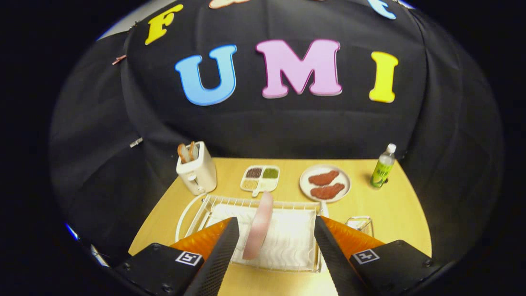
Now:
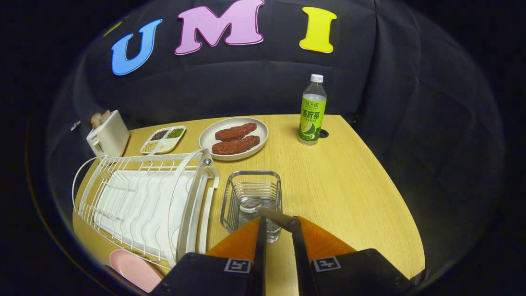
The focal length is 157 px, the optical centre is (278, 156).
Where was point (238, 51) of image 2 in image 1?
[321, 102]
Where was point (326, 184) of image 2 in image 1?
[387, 219]
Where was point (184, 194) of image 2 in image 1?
[301, 228]
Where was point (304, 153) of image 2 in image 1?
[373, 197]
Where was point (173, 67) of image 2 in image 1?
[259, 108]
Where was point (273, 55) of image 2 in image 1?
[348, 105]
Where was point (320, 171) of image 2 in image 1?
[384, 211]
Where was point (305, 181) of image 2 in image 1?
[376, 218]
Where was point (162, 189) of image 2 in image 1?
[280, 224]
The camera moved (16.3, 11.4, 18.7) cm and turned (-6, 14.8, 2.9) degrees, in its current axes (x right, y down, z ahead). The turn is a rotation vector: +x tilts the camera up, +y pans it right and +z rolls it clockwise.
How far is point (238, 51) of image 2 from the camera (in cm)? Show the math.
Same point in image 1: (321, 102)
Lens distortion: too large to triangulate
Depth ≈ 46.9 cm
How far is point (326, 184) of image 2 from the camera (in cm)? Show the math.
Same point in image 1: (387, 219)
Lens distortion: too large to triangulate
Depth ≈ 31.3 cm
